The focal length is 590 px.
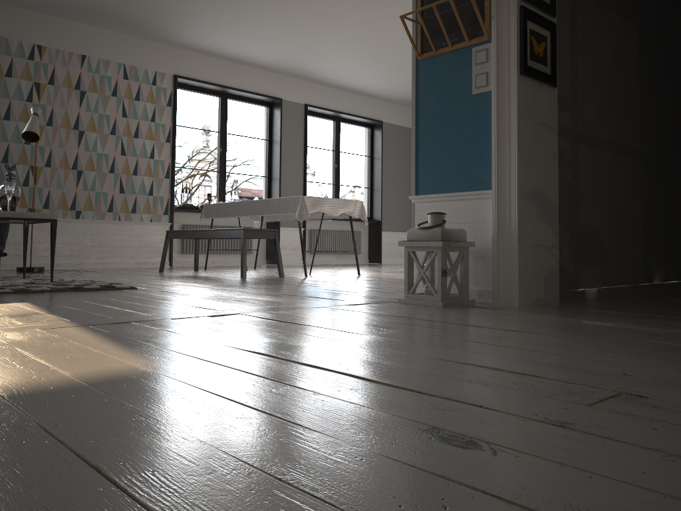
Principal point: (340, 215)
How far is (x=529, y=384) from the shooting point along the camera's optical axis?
1.25m

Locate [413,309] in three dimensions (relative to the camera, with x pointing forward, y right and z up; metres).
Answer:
(2.76, 0.34, -0.44)

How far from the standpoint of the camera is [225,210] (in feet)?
21.9

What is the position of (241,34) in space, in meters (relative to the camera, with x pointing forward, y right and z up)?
(7.52, -1.26, 2.31)

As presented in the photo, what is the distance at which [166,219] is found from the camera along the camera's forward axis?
791 centimetres

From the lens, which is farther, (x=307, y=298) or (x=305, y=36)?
(x=305, y=36)

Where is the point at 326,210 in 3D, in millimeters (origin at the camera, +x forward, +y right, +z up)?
(5846, -142, 47)

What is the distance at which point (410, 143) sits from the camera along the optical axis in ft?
37.3

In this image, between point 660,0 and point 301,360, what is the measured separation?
18.9 ft

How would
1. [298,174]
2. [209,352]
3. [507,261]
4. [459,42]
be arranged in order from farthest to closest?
[298,174], [459,42], [507,261], [209,352]

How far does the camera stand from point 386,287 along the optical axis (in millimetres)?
4342

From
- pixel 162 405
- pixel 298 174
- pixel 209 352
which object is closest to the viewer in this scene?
pixel 162 405

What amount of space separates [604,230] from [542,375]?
146 inches

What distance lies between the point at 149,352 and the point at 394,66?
775 centimetres

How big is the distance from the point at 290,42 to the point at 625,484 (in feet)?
25.0

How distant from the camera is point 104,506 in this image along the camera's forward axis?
64 cm

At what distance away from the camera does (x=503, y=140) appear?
3017mm

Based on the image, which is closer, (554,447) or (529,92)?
(554,447)

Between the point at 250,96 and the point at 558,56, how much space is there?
5.68 metres

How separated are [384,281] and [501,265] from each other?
2.14 meters

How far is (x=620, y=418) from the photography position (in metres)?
1.00

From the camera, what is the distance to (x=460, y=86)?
3.27m

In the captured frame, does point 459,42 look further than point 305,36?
No
